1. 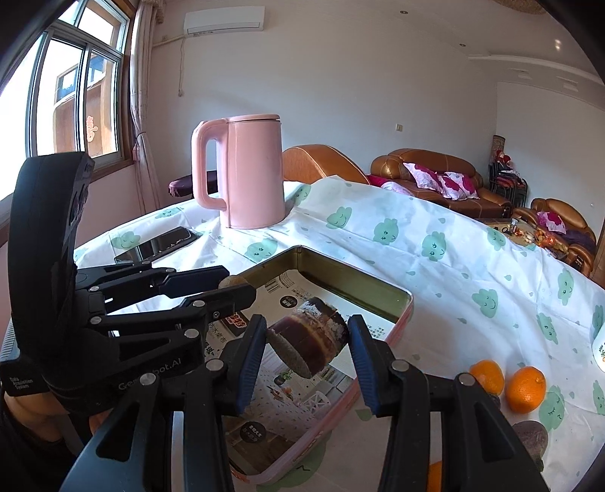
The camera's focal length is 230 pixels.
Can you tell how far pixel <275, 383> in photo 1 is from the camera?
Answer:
Around 16.9 centimeters.
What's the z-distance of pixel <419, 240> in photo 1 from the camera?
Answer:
Around 36.8 centimeters.
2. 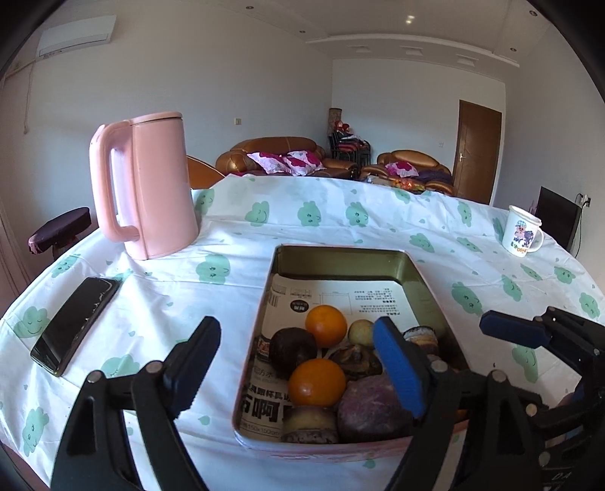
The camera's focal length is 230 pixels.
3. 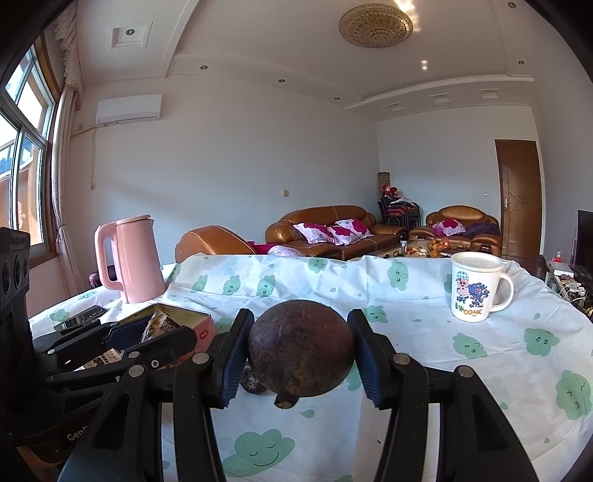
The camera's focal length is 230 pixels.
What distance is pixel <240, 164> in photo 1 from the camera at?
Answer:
Around 37.6 centimeters.
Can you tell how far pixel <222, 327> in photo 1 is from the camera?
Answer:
Around 21.4 centimeters.
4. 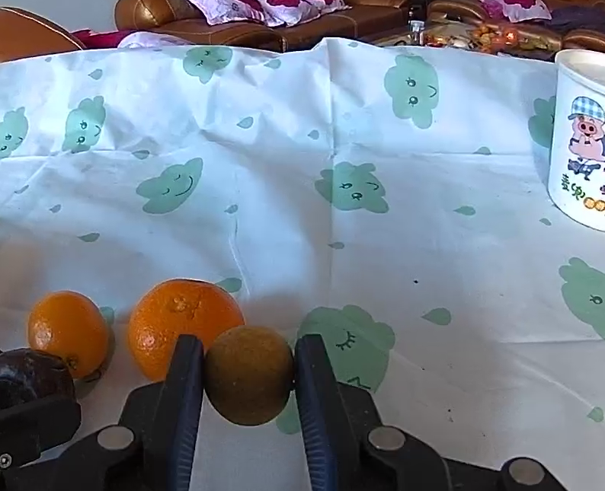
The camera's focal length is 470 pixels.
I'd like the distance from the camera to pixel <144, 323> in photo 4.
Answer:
Around 17.2 centimeters.
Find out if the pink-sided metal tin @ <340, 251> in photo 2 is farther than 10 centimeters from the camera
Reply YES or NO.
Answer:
YES.
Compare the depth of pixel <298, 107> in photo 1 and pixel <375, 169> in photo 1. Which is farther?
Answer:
Pixel <375, 169> in photo 1.
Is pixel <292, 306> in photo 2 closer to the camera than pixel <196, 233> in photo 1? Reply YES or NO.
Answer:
YES.
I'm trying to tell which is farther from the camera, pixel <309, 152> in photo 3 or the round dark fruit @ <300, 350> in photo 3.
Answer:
Pixel <309, 152> in photo 3.
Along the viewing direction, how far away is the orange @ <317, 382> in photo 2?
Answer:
Around 12.0 centimeters.
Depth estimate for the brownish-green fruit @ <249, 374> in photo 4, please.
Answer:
Around 10.9 centimeters.
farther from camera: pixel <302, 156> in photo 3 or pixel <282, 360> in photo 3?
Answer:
Pixel <302, 156> in photo 3.
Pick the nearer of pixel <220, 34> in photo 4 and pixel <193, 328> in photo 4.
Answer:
Pixel <193, 328> in photo 4.
